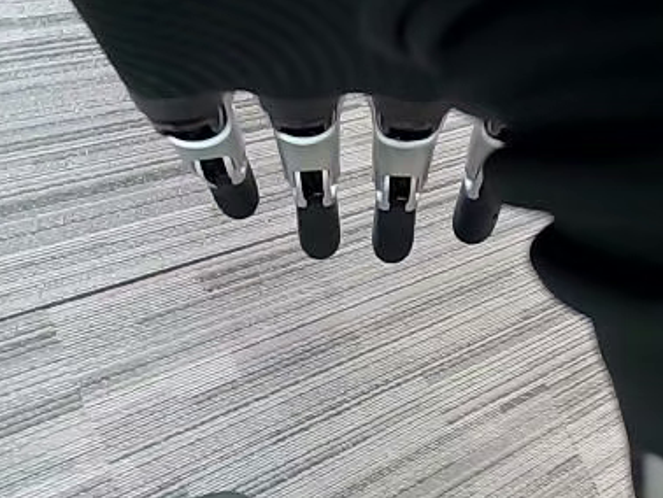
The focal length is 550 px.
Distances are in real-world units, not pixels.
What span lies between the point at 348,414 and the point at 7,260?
378mm

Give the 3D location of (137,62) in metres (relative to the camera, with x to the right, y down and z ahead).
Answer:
(-0.028, -0.027, 0.087)

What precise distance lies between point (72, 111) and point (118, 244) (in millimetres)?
161

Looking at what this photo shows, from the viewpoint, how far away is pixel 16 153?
2.028ft

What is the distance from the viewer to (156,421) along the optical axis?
557 mm

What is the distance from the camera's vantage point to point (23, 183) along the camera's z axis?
60.9cm

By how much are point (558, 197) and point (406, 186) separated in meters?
0.131

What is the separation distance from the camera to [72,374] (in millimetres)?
553

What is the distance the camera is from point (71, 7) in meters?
0.695

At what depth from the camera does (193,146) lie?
14.7 centimetres

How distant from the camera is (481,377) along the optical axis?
615 millimetres

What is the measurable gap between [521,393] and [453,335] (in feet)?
0.373

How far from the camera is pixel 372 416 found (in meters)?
0.571

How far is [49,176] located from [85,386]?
0.747 ft

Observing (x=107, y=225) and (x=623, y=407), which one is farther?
(x=107, y=225)

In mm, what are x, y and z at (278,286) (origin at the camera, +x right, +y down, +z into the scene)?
(-62, 46, 646)

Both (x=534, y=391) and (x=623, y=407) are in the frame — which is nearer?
(x=623, y=407)

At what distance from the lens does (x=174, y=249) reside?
62.3cm

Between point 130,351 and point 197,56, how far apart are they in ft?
1.783

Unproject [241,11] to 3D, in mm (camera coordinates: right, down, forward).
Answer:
(-10, -28, 70)

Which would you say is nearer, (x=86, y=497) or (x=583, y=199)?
(x=583, y=199)
